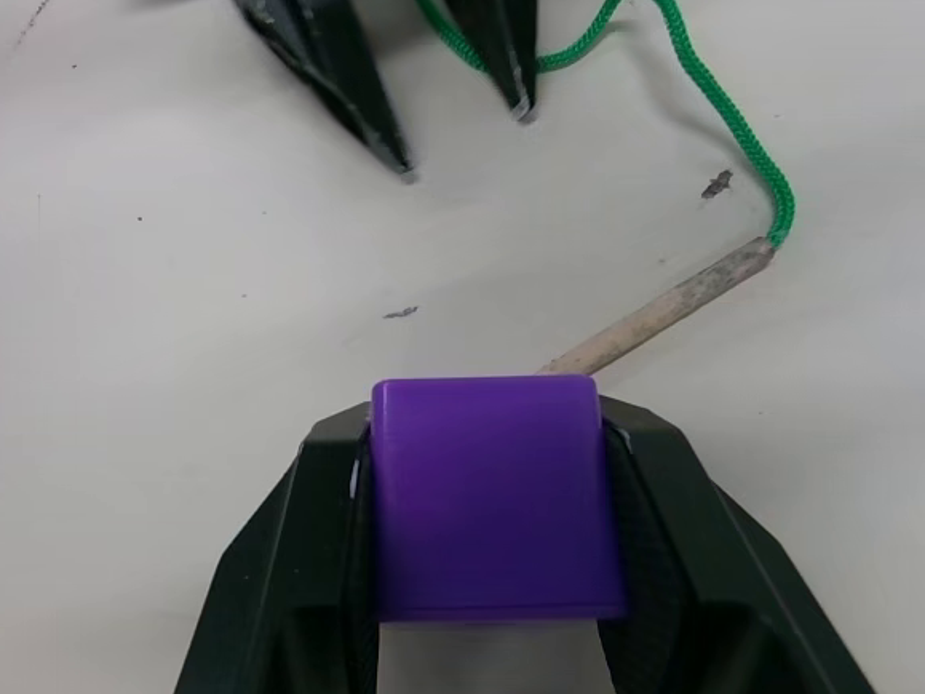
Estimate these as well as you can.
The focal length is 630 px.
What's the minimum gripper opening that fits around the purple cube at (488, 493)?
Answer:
~2.7 cm
